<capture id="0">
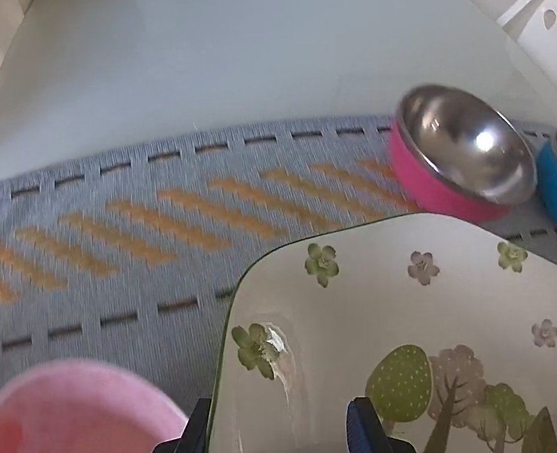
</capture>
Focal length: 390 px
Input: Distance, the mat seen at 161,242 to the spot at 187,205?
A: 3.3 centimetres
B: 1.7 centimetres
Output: A
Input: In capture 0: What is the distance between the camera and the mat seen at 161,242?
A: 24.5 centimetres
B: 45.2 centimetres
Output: A
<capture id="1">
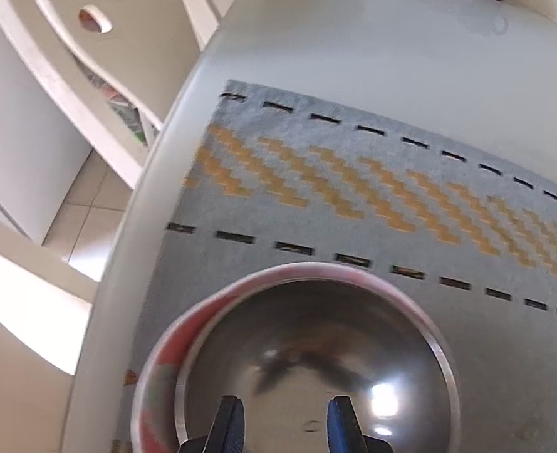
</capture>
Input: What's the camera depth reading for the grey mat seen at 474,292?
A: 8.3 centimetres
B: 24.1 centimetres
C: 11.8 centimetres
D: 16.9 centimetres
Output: B
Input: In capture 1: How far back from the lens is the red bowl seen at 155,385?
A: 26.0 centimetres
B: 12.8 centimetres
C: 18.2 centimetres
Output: B
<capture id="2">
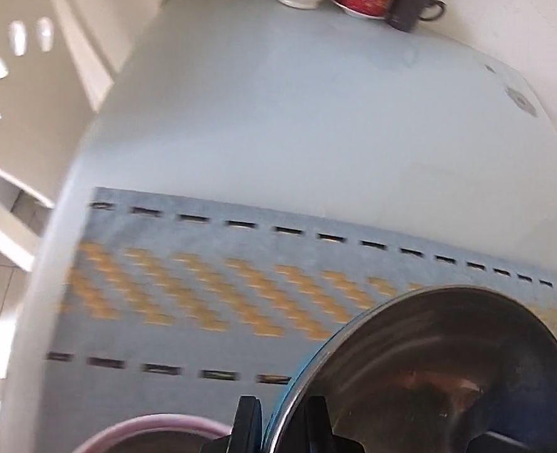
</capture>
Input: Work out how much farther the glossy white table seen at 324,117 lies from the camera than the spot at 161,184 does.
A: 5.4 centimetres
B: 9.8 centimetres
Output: B
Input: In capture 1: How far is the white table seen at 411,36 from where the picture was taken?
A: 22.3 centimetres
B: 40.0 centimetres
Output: B
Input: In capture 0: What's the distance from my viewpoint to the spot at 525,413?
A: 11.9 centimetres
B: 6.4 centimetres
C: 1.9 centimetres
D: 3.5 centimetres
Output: A
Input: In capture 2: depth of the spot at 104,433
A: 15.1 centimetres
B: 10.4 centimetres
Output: A
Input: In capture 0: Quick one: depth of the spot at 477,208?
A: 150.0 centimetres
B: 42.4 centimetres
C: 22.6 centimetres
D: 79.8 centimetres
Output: C
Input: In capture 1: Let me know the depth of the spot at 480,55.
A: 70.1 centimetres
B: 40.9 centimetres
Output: B
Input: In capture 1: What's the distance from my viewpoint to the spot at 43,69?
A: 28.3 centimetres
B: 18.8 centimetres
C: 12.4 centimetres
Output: A
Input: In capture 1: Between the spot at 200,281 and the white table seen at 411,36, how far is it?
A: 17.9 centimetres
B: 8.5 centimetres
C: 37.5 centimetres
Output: C
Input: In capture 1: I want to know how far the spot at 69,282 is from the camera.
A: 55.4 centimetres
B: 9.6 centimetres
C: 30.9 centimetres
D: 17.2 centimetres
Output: C
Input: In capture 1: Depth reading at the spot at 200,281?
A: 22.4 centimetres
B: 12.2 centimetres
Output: A
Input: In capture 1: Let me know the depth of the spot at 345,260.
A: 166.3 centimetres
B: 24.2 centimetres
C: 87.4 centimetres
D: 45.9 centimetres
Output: B
